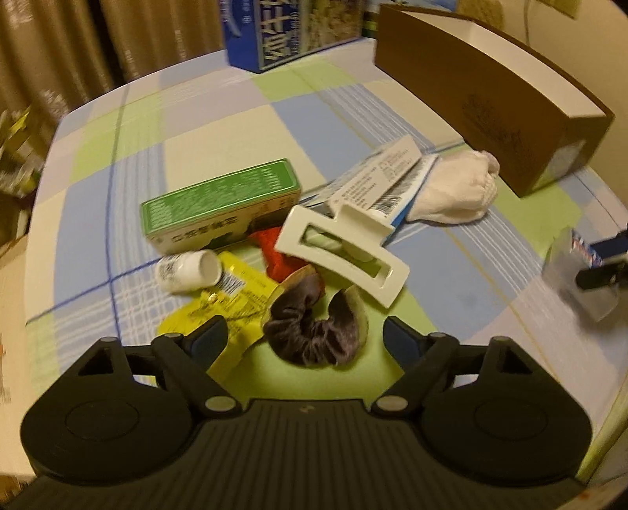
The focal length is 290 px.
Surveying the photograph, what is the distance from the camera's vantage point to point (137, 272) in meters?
0.221

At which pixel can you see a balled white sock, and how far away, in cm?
[459,192], 21.5 cm

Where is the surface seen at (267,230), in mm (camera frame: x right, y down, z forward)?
(-30, -15, 221)

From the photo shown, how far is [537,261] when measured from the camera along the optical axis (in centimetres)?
22.0

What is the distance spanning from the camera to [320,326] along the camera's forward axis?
16.8 cm

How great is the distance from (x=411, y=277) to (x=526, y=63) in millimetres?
487

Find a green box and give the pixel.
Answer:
(223, 204)

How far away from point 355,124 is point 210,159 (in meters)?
0.172

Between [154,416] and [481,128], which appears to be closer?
[154,416]

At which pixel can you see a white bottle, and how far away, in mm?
[188,270], 185 mm

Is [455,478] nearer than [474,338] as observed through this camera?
Yes

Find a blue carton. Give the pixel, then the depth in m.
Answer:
(274, 35), 0.367 m

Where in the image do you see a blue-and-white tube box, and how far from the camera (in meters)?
[380,184], 0.232 meters

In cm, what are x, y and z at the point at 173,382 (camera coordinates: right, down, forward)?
(-3.8, 3.7, 7.0)

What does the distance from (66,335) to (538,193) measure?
0.521m

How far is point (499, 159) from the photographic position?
0.277 meters

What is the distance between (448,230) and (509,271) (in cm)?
7.0

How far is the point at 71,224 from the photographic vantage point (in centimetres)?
24.9

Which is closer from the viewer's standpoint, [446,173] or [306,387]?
[306,387]

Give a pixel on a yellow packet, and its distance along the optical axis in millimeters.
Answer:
(232, 297), 194 millimeters

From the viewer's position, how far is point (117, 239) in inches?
9.39

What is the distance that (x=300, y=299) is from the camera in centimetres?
16.5

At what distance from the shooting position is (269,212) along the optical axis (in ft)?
0.697
